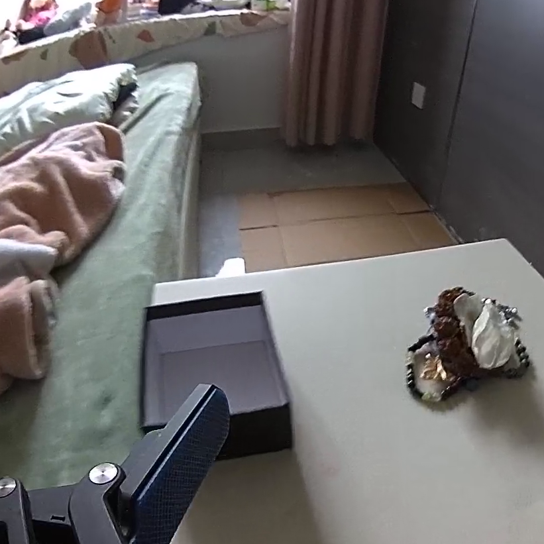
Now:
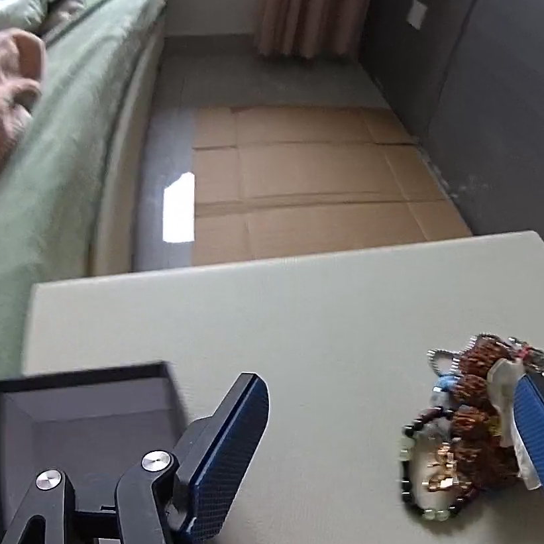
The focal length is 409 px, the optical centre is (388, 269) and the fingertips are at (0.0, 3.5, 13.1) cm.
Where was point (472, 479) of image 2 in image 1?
[456, 374]
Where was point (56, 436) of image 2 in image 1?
[176, 363]
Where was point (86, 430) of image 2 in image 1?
[197, 357]
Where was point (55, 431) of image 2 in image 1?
[176, 360]
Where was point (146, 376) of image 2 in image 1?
[249, 303]
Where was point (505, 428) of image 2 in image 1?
[469, 333]
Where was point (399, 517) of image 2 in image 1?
[406, 397]
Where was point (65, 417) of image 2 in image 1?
[186, 347]
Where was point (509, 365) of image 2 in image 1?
[469, 298]
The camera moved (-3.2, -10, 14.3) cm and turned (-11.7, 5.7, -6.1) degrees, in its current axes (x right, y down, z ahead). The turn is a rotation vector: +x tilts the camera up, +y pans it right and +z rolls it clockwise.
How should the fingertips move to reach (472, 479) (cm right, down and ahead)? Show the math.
In image 1: (456, 374)
Lens distortion: too large to triangulate
Estimated depth: about 20.5 cm
Right of the camera: about 4.8 cm
Down from the camera: about 11.8 cm
From the fingertips = (right, down, depth) - fingertips = (4.8, 11.8, 20.5) - (0.0, 3.5, 13.1) = (4.8, 8.3, 7.4) cm
Between the fingers? no
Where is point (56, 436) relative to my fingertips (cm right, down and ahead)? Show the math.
In image 1: (176, 363)
Lens distortion: too large to triangulate
Estimated depth: about 15.6 cm
Right of the camera: about -18.4 cm
Down from the camera: about 9.2 cm
From the fingertips = (right, down, depth) - fingertips = (-18.4, 9.2, 15.6) - (0.0, 3.5, 13.1) = (-18.4, 5.7, 2.5) cm
Between the fingers? no
